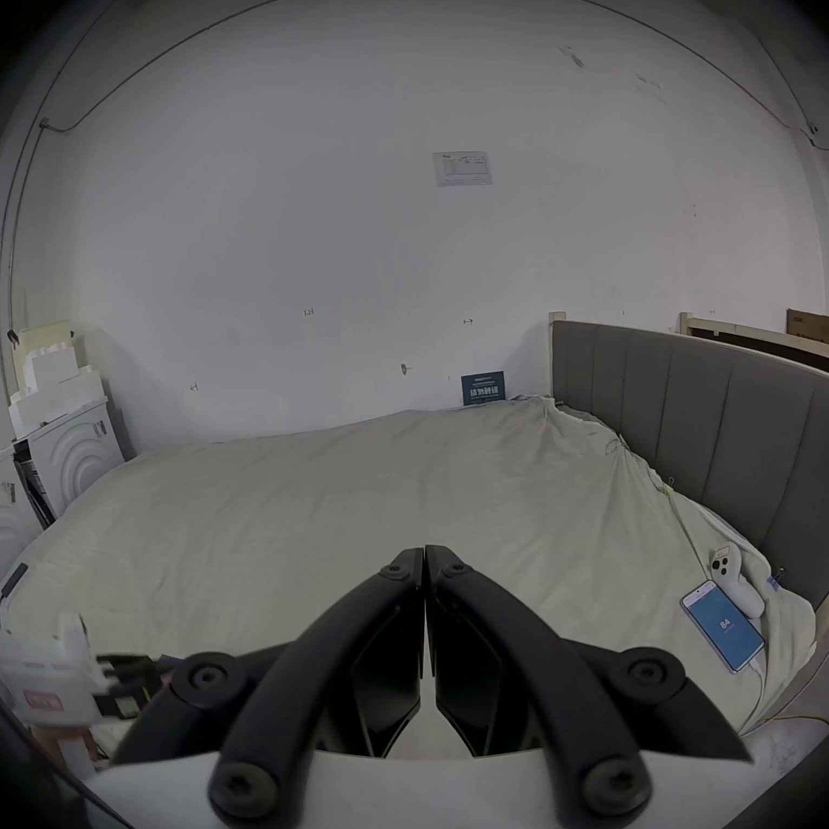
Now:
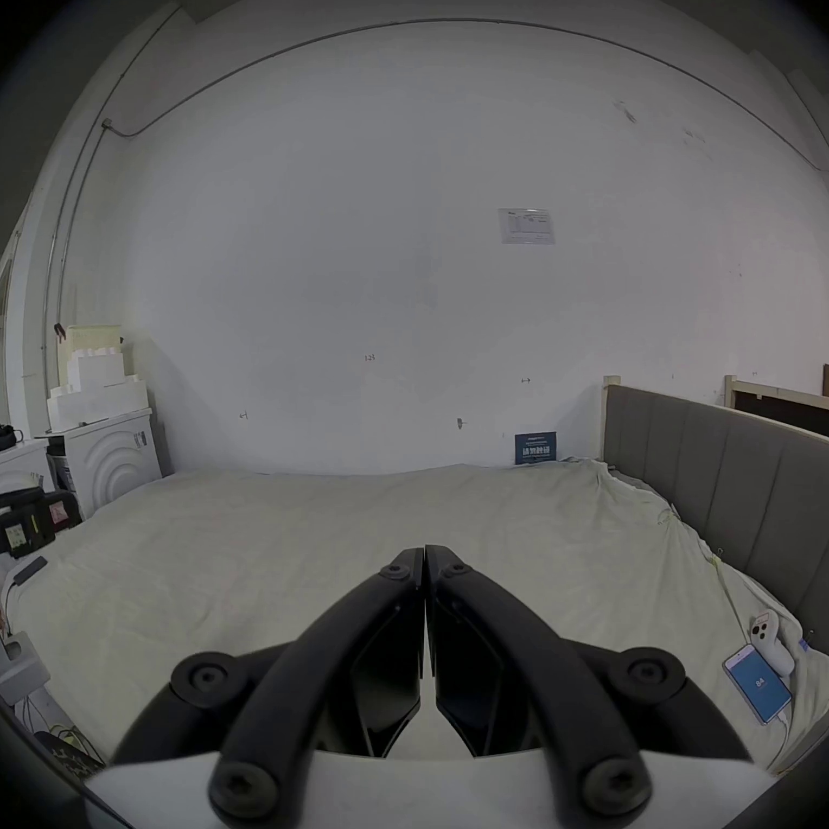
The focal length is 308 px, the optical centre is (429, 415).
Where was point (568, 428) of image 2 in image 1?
[516, 367]
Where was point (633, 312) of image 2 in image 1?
[578, 249]
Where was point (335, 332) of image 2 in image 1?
[273, 291]
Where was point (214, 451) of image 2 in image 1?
[171, 427]
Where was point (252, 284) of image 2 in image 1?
[189, 255]
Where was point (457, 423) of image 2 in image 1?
[401, 369]
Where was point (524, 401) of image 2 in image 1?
[467, 342]
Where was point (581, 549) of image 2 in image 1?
[522, 482]
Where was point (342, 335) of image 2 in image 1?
[280, 293]
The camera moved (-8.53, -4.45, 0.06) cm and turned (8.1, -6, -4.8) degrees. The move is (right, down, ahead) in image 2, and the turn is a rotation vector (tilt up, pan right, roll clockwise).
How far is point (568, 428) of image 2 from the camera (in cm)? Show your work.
Same point in image 1: (516, 367)
Lens distortion: too large to triangulate
Depth: about 120.8 cm
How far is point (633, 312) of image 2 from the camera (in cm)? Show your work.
Same point in image 1: (578, 249)
Lens distortion: too large to triangulate
Depth: about 110.1 cm
